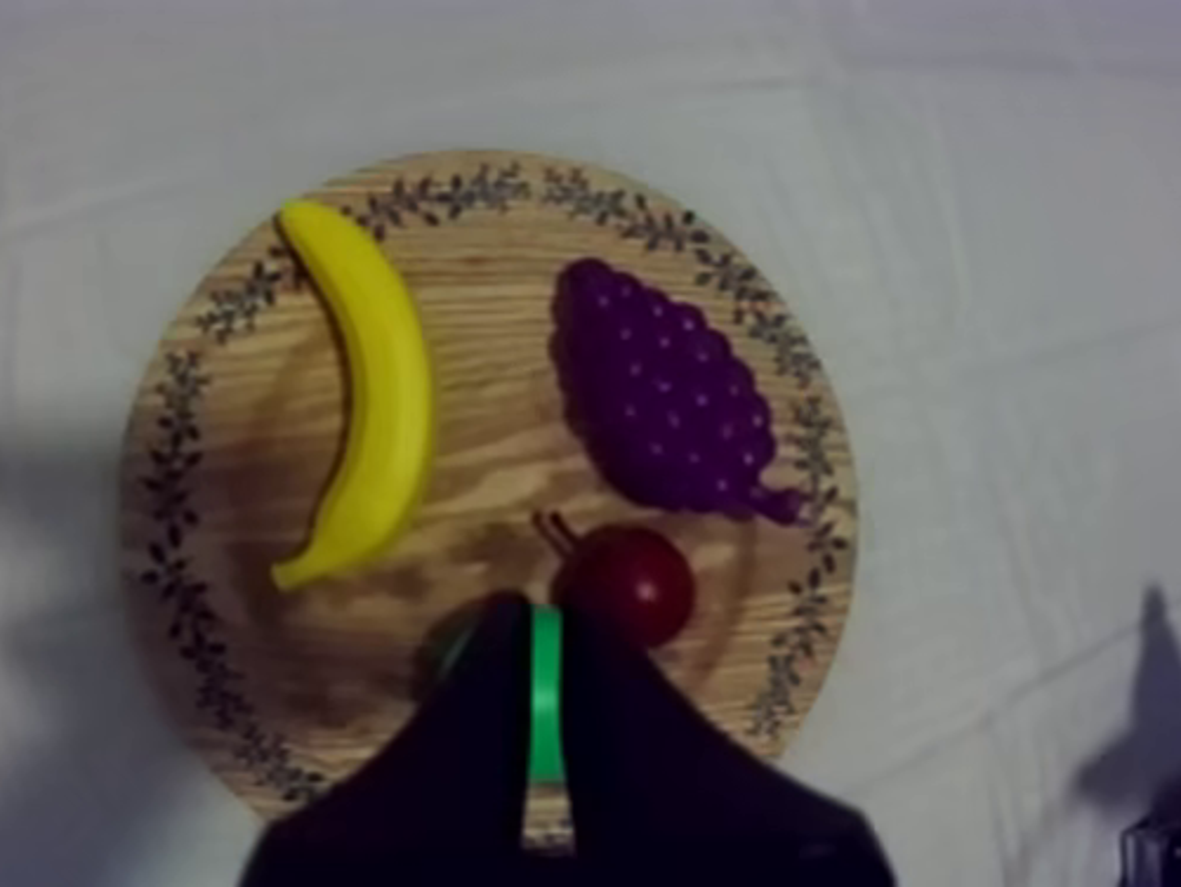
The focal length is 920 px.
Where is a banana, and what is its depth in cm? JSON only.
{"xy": [373, 496], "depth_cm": 35.8}
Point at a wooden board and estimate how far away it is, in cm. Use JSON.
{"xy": [284, 668], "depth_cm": 36.6}
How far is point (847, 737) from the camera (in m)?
0.41
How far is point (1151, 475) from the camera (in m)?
0.47
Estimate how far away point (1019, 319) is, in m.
0.47
